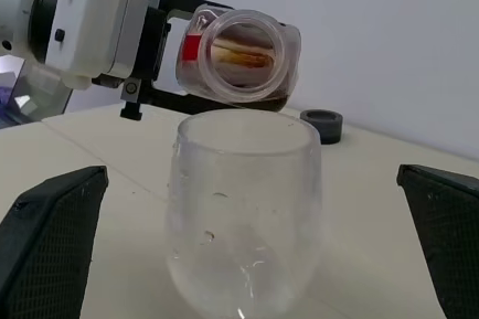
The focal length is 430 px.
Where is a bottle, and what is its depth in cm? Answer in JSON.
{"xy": [238, 55], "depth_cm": 18.4}
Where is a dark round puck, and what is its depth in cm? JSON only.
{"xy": [327, 121], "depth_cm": 58.3}
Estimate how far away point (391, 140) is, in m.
0.636
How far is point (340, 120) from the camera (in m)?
0.590
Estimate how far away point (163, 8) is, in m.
0.227
